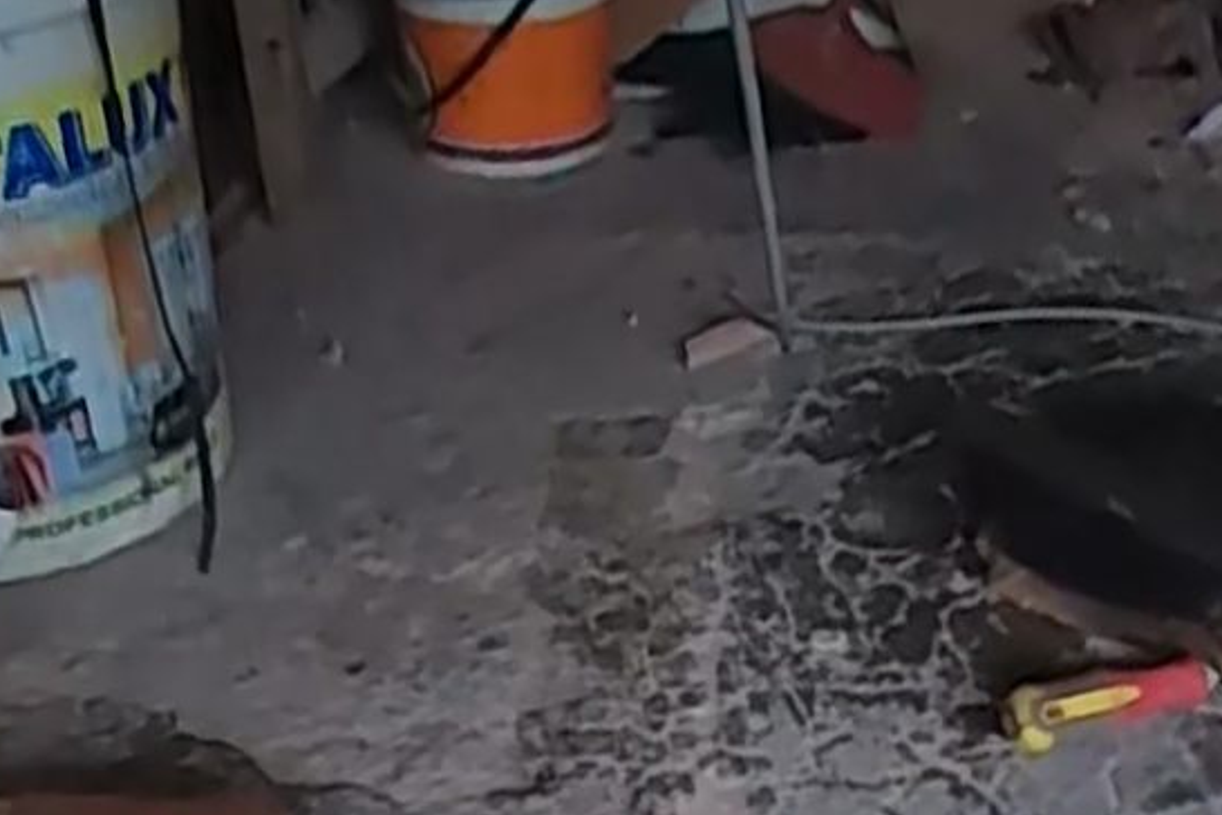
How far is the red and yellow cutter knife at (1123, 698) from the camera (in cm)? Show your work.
Opposite edges: (1004, 727), (1208, 665)
True size across the line of sight ≈ 10.4 cm
Size in pixels = √((1208 - 1004)² + (727 - 665)²) = 213 px
Focal length ≈ 1720 px
Distance = focal length × true size / size in pixels = 1720 × 10.4 / 213 = 84.0 cm
